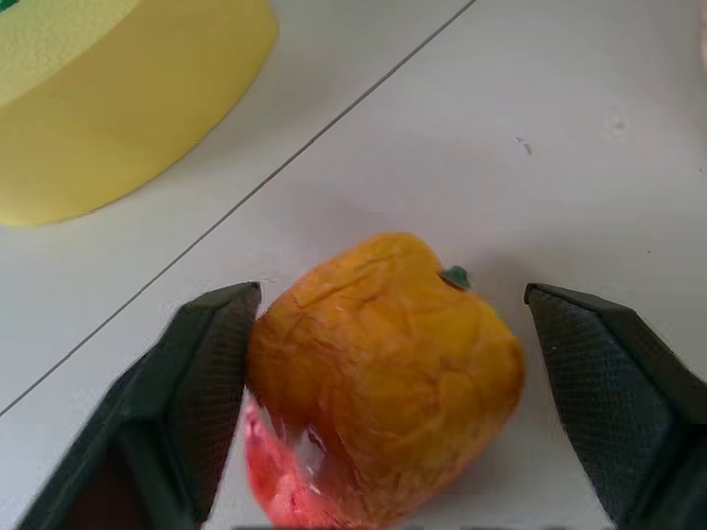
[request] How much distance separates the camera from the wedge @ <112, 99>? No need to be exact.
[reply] Around 14 cm.
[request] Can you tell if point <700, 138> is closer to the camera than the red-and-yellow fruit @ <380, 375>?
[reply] no
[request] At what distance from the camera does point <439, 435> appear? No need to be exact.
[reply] Estimated at 7 cm.
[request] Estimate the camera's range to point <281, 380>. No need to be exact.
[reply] I'd estimate 8 cm.
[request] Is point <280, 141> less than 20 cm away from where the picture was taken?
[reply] yes
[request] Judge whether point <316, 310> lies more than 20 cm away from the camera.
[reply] no
